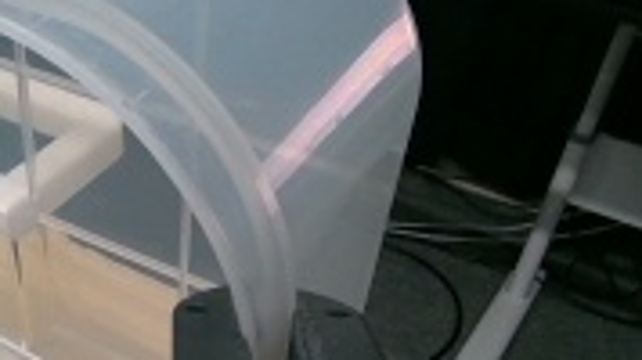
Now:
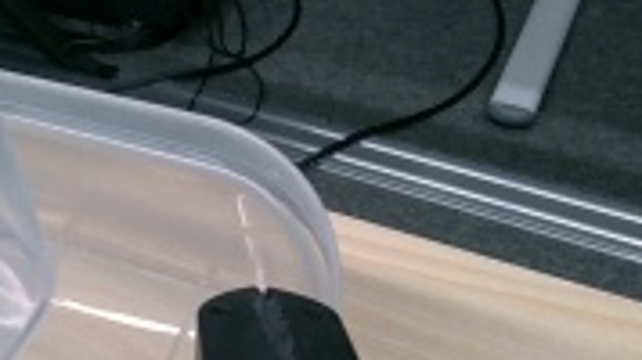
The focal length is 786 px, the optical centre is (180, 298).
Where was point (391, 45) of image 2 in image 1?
[367, 314]
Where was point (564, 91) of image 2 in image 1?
out of view
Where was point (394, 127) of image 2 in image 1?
out of view
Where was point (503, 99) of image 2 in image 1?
out of view
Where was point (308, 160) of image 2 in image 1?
out of view
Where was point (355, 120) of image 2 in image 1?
out of view
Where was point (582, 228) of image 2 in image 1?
out of view
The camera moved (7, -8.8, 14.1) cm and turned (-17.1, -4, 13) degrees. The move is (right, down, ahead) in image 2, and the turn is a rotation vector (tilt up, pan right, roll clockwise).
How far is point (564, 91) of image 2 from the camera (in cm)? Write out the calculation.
Match in image 1: out of view, so can't triangulate
Depth by eye ≈ 124.7 cm
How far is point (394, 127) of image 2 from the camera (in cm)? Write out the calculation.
Match in image 1: out of view, so can't triangulate
Depth by eye ≈ 125.6 cm
